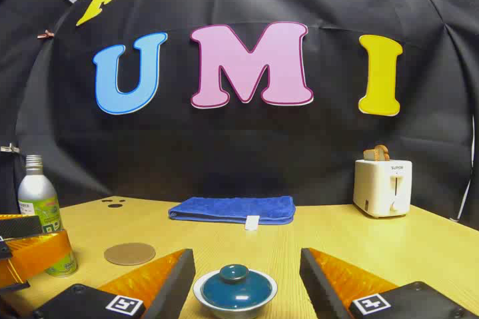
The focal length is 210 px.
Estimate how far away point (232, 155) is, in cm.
71.4
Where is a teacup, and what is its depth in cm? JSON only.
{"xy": [235, 302], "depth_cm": 15.2}
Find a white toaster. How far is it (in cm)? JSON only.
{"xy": [382, 186], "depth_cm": 48.4}
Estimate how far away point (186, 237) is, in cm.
44.9
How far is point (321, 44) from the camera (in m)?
0.569
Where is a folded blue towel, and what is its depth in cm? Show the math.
Pixel: (234, 210)
Edges: (168, 212), (295, 210)
Size in the image = sqrt((295 - 168)^2 + (212 - 210)^2) = 127 px
Physical size ≈ 37.9 cm
Distance from the camera = focal length * physical size / size in the image = 210 * 37.9 / 127 = 62.7 cm
